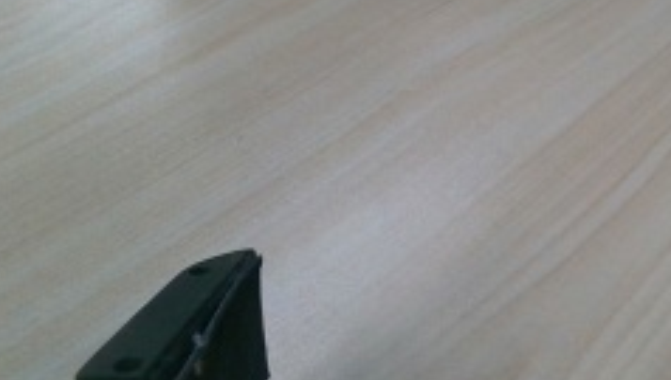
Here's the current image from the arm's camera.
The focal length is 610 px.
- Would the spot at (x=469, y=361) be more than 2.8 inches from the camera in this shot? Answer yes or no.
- yes
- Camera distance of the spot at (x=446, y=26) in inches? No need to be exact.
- 8 inches
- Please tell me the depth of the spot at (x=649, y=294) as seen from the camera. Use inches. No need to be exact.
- 6 inches
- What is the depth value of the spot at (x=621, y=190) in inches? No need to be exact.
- 6 inches
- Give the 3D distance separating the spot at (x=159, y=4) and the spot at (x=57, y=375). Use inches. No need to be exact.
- 4 inches
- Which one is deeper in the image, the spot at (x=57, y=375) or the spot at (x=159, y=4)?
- the spot at (x=159, y=4)
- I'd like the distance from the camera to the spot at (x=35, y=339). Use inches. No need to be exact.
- 5 inches
